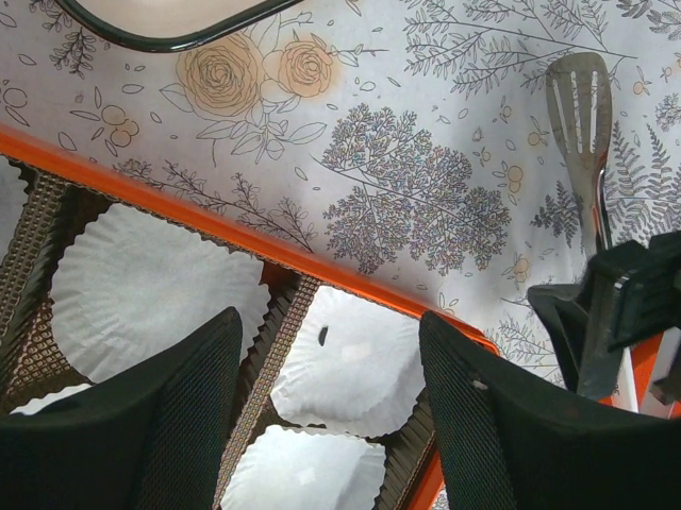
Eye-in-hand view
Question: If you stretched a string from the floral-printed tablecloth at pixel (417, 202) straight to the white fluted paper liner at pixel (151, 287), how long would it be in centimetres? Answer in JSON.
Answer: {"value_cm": 14.7}

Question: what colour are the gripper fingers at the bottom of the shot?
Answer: They're black.

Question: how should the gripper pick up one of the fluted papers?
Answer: Pinch it lightly by its ruffled edge so it doesn't crumple or tear.

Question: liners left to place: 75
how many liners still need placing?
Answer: There are 75 liners left to place.

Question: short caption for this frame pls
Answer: Gripper above paper liners in a box

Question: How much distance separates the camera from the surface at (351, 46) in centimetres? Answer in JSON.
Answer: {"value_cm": 22.9}

